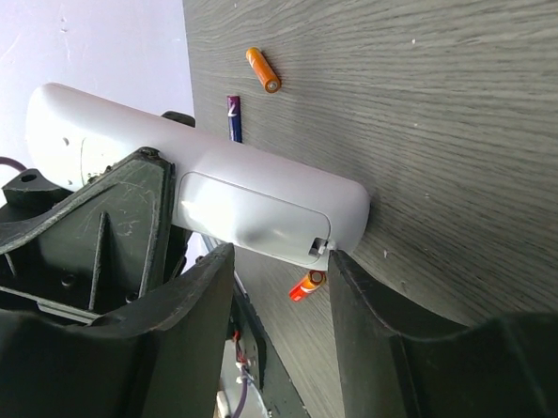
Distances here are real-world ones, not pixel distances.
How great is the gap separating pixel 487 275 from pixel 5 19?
2.173 ft

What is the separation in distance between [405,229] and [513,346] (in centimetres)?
10.3

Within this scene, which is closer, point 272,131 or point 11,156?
point 272,131

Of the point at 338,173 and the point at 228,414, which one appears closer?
the point at 338,173

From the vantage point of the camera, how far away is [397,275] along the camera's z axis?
14.1 cm

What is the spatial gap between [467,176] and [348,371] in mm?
63

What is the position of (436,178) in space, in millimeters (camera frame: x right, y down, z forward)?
(50, -9, 114)

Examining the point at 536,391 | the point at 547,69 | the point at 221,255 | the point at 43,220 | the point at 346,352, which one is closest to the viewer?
the point at 536,391

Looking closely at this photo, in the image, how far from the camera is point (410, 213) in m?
0.13

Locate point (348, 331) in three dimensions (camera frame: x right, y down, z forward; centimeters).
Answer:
(1.8, 3.1, 9.4)

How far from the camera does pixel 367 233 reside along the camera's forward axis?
0.515 feet

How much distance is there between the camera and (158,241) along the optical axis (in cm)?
14.6

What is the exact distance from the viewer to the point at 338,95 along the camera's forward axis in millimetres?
163

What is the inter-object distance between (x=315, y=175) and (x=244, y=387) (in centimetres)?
41.9

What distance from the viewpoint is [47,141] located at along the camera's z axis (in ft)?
0.47

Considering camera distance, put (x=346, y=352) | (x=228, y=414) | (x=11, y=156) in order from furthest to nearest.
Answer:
(x=228, y=414)
(x=11, y=156)
(x=346, y=352)

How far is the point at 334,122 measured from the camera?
170 millimetres

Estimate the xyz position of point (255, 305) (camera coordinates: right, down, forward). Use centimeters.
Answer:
(-2.5, 10.2, 38.8)

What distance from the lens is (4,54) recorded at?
1.727 ft

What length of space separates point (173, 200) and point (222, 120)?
0.27m

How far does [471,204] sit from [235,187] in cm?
7.9

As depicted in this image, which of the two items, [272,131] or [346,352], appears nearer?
[346,352]

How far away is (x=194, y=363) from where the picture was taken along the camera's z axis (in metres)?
0.08
